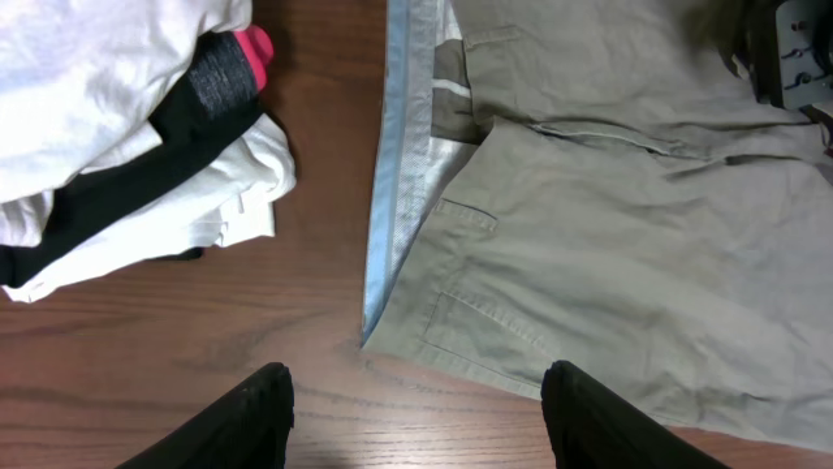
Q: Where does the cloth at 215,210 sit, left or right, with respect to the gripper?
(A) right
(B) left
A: (B) left
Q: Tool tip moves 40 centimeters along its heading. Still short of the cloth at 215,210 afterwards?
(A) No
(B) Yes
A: (A) No
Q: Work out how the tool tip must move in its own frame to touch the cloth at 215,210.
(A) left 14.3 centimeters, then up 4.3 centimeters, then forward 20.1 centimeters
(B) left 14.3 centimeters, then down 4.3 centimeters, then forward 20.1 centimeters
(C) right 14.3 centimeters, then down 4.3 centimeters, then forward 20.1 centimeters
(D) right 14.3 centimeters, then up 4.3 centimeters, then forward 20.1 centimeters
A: (B) left 14.3 centimeters, then down 4.3 centimeters, then forward 20.1 centimeters
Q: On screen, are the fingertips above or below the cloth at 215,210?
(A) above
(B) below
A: (B) below
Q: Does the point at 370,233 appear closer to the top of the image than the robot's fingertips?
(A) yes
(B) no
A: (A) yes
